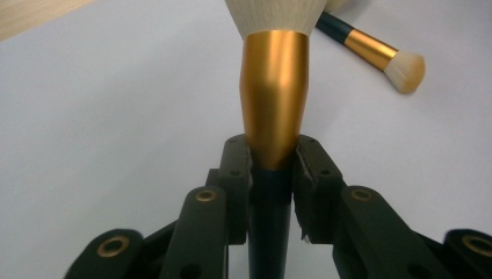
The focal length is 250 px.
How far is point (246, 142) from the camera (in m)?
0.08
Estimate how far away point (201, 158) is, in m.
0.18
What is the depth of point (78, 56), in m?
0.22
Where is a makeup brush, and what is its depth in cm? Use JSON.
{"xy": [402, 64], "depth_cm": 21.4}
